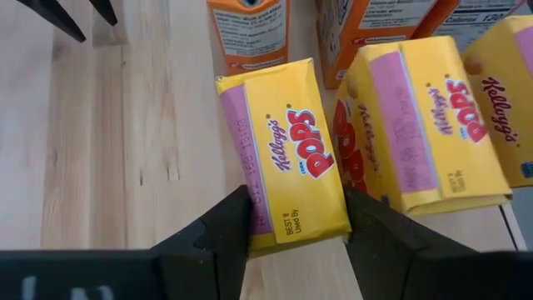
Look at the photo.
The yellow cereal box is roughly 3.3cm across.
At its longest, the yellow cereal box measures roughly 6.3cm.
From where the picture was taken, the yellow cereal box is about 9.4cm away.
